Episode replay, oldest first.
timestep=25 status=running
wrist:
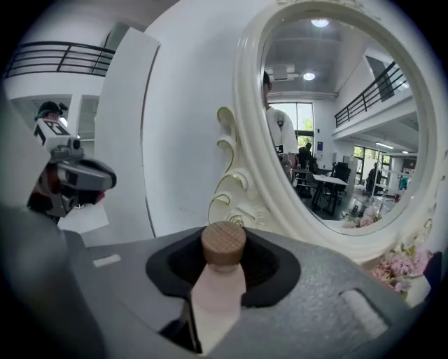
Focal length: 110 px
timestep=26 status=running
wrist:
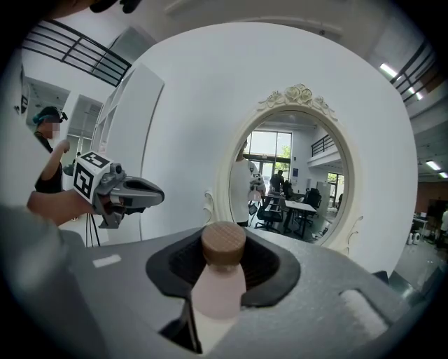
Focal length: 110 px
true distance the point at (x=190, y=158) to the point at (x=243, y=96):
372 millimeters
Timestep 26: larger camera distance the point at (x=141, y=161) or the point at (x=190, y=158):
the point at (x=141, y=161)
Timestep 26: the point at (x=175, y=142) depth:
513 millimeters
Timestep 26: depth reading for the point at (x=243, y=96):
396 millimeters
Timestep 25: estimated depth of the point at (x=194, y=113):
281 millimeters
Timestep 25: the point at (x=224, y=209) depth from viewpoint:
232 millimeters
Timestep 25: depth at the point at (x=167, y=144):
370 millimeters
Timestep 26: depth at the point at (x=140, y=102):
490 millimeters
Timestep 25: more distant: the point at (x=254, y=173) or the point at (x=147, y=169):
the point at (x=147, y=169)
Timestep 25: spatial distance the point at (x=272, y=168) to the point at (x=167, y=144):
379 millimeters
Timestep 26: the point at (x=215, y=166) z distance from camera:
434 millimeters
